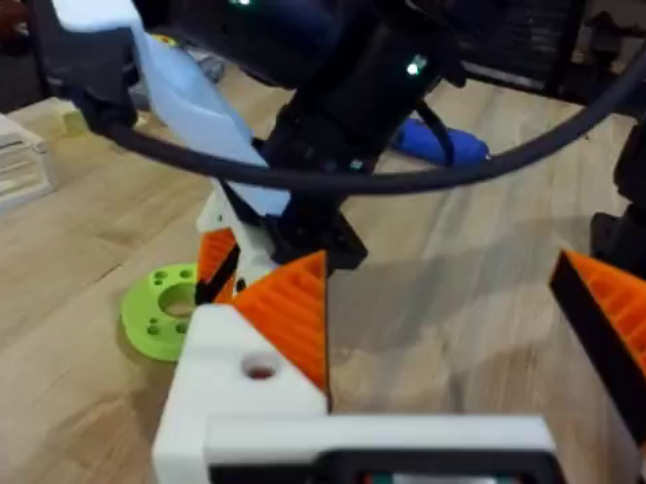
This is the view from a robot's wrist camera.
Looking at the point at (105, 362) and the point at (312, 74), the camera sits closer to the point at (312, 74).
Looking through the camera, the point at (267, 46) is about 0.223 metres away.
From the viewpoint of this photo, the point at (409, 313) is 0.404 metres away.
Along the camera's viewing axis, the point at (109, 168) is 0.540 metres out.
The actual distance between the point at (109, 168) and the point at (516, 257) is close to 0.439 metres.
